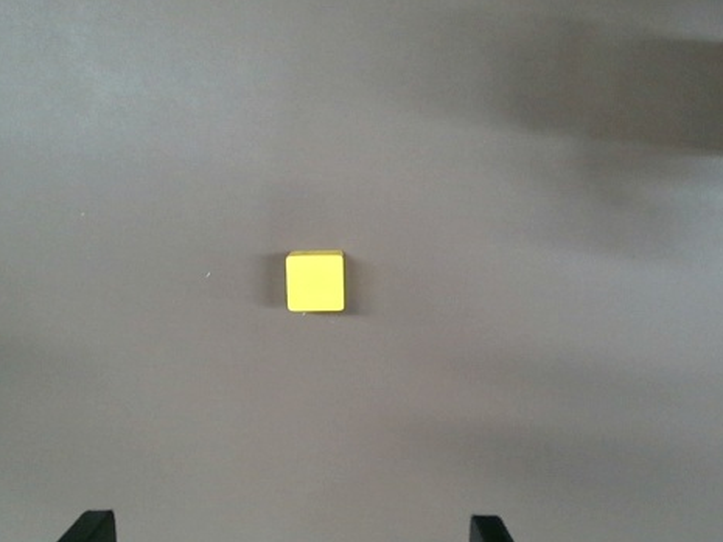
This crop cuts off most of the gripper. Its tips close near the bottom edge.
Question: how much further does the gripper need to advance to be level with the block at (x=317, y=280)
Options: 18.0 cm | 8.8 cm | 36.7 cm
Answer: 36.7 cm

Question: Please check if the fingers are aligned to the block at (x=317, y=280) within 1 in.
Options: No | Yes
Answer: No

